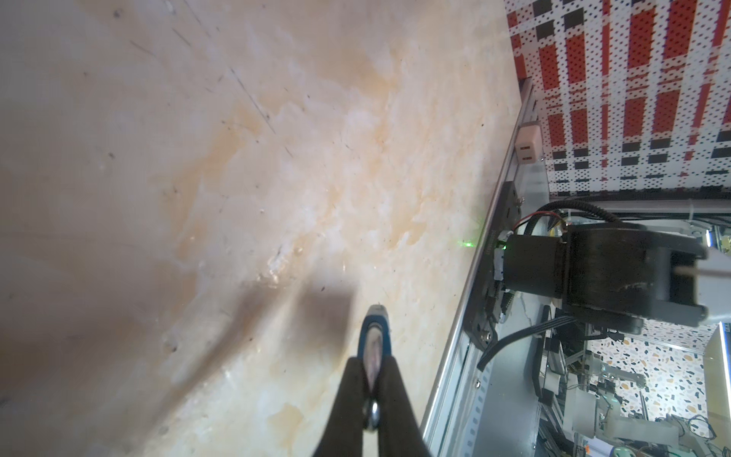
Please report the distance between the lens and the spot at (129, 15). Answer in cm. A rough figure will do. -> 8 centimeters.
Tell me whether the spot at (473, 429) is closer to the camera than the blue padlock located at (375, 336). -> No.
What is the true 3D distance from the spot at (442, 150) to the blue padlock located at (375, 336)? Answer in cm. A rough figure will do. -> 17 centimeters.
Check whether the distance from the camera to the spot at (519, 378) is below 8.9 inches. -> No.
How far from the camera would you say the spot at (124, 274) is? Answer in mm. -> 79 millimeters.
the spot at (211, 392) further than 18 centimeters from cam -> No.
